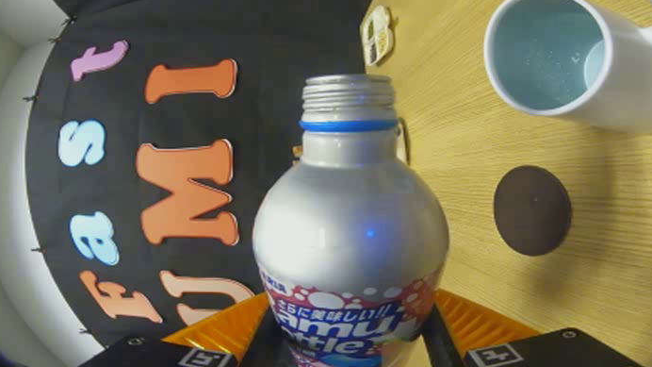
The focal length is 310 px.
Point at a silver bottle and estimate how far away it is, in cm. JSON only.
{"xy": [352, 221], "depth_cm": 8.0}
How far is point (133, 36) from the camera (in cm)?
54.0
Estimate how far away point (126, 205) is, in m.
0.597
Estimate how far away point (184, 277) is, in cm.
63.9
